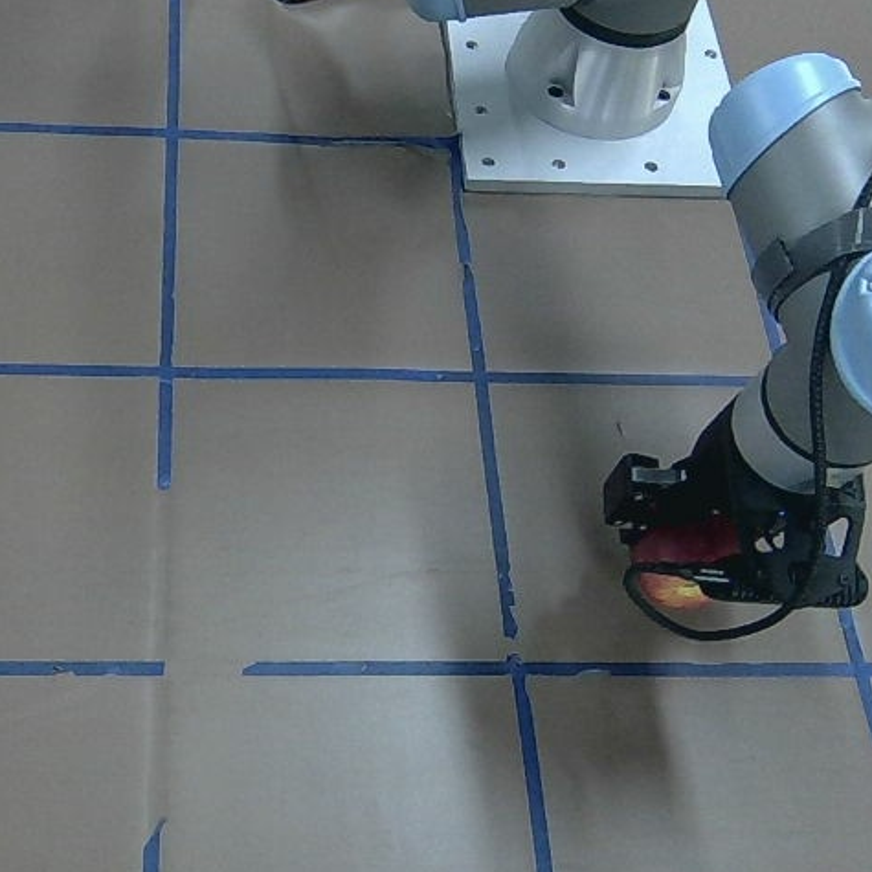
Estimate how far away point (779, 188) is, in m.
0.623
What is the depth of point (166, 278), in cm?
101.3
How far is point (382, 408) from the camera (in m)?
0.963
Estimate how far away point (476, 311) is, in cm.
101.3
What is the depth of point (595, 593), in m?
0.897
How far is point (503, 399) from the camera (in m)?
0.979
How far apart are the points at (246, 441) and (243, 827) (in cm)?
28.4
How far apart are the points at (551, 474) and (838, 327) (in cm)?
36.8
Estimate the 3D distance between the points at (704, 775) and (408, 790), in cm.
19.4
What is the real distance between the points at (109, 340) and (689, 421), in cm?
44.6
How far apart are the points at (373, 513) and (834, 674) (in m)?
0.332
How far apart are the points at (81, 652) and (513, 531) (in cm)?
31.5
